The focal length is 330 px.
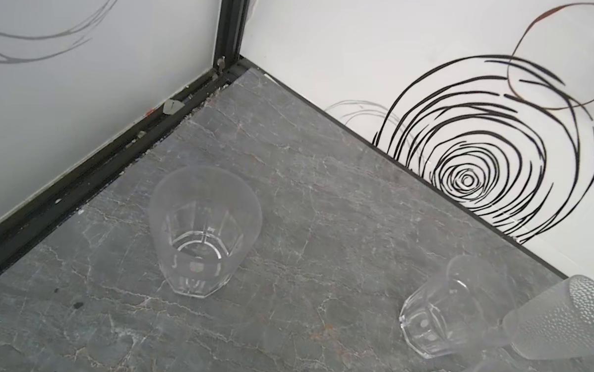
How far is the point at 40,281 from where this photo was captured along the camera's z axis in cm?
27.1

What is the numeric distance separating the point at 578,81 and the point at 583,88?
0.037 ft

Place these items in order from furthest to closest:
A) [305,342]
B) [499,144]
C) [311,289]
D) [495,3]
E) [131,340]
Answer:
[499,144], [495,3], [311,289], [305,342], [131,340]

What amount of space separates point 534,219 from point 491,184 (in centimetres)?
9.1

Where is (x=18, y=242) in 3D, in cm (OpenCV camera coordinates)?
(-26.1, 5.1, 31.6)

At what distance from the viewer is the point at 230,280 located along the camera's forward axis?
0.324 m

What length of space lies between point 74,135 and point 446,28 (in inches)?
18.34

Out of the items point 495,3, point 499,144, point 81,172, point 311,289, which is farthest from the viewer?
point 499,144

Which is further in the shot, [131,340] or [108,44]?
[108,44]

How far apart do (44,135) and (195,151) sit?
142 mm

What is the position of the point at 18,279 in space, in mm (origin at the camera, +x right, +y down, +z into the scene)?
(-222, 71, 266)

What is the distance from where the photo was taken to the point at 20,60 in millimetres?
285

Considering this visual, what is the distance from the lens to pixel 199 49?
0.517 meters

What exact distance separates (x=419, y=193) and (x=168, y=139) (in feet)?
1.176

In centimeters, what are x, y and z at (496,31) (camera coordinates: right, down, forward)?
(25.1, -17.9, 43.0)

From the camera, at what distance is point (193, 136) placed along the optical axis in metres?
0.415

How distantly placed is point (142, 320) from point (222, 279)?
0.075 m

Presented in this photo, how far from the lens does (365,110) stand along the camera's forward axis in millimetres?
551

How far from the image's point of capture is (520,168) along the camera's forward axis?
50.0 cm

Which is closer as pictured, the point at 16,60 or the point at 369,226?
the point at 16,60

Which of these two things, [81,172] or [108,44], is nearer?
[108,44]

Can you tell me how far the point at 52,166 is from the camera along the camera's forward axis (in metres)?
0.362

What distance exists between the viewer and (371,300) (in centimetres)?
36.5
